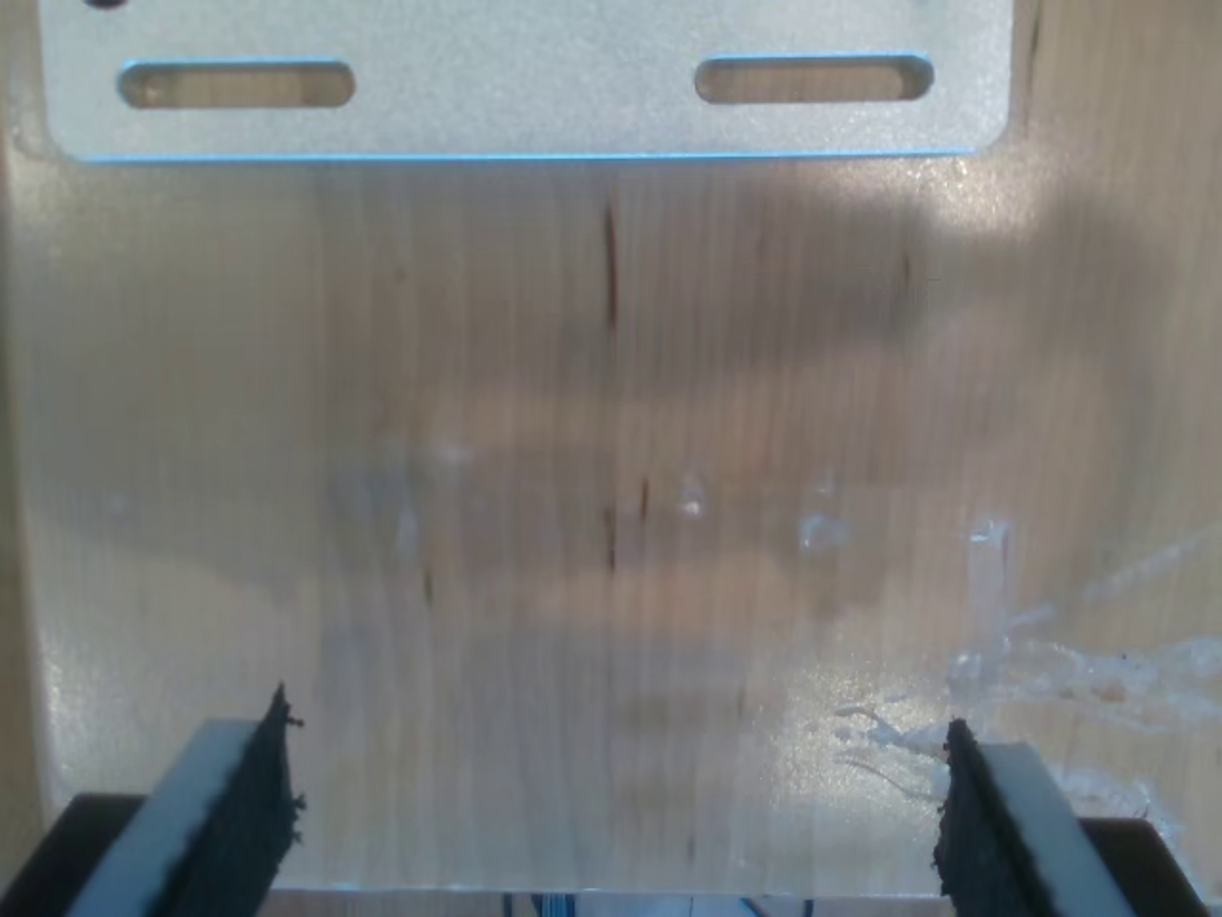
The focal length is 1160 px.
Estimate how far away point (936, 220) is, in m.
0.167
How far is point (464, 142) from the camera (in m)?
0.163
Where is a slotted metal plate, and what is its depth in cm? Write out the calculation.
Location: (526, 86)
Endpoints: (42, 82), (1011, 82)
Size in pixels = 1011 - 42 = 969 px
True size ~ 13.3 cm
Distance from the camera = focal length * true size / size in pixels = 1160 * 13.3 / 969 = 15.9 cm
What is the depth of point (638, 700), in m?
0.182
